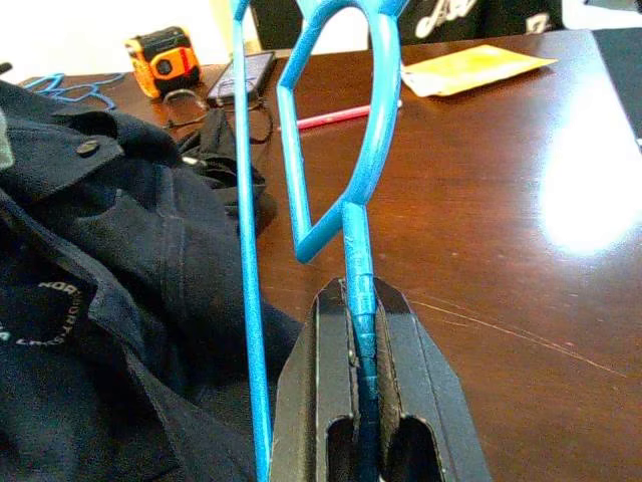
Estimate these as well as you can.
So how far away from us is the spot at (174, 160) in this picture? -> ~10.7 inches
So how far away from us is the clamped blue bar seen at (359, 292) in this picture? -> ~3.7 inches
So how far away from us is the spot at (51, 393) in this picture? -> ~6.3 inches
So how far away from us is the spot at (73, 327) in this picture? -> ~7.1 inches
So how far away from us is the spot at (72, 218) in this picture? -> ~7.4 inches
